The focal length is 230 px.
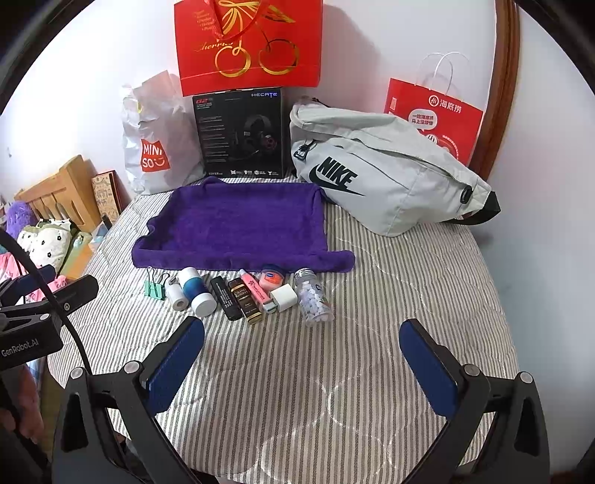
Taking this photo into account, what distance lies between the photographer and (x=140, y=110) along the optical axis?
12.09 inches

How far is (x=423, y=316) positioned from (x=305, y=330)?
0.183m

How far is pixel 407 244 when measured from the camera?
16.12 inches

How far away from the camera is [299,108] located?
16.48 inches

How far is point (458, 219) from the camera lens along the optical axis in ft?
1.452

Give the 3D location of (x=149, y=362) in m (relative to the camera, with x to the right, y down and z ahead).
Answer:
(-0.059, 0.042, 0.066)

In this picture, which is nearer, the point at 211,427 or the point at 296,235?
the point at 211,427

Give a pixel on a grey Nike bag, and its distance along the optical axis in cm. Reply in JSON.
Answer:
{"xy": [383, 171], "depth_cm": 34.9}

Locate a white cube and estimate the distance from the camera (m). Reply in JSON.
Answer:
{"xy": [285, 297], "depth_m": 0.306}

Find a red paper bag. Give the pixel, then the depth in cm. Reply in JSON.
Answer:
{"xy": [435, 119], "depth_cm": 37.8}

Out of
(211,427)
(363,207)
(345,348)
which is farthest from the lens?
(363,207)

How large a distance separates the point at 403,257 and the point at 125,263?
1.788 ft

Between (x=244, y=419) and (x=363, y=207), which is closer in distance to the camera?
(x=244, y=419)

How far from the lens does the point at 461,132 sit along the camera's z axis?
38.9cm

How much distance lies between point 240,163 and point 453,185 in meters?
0.474

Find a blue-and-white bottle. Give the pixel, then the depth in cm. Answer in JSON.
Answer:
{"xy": [197, 292], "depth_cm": 29.5}

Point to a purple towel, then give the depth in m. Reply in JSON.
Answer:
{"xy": [238, 227], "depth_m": 0.424}

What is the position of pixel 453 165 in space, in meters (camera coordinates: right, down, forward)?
(0.247, -0.144, 0.296)

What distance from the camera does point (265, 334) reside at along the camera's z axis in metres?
0.291

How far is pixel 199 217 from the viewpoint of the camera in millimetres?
442

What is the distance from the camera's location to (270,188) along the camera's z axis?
1.536ft

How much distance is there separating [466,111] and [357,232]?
40.6 centimetres

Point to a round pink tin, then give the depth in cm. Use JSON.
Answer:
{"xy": [272, 277], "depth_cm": 33.1}
